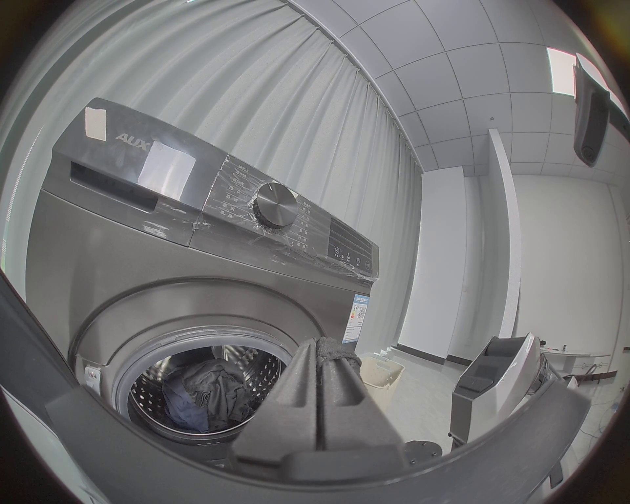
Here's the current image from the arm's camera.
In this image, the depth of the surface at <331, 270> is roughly 292 mm.
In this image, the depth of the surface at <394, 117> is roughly 1820 mm.
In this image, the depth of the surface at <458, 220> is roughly 2018 mm.
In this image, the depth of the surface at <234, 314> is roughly 203 mm.
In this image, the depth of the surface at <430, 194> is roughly 2434 mm.
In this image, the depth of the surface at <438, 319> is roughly 1840 mm.
